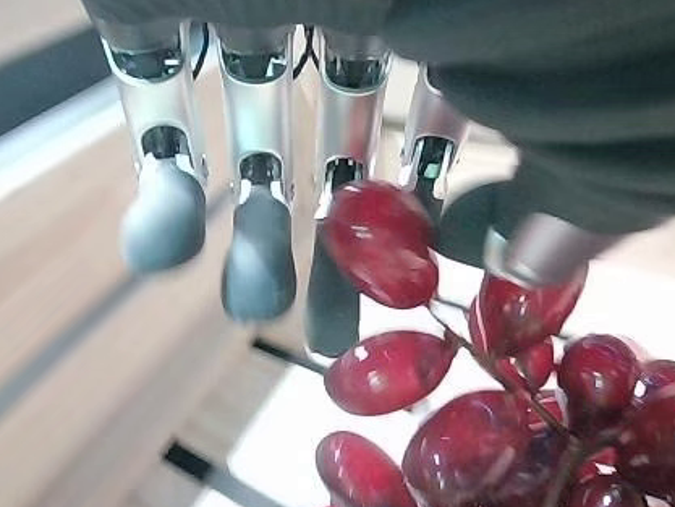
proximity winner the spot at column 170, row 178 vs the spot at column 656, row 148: spot at column 656, row 148
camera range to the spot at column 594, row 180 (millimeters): 71
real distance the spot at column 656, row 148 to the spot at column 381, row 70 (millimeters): 75
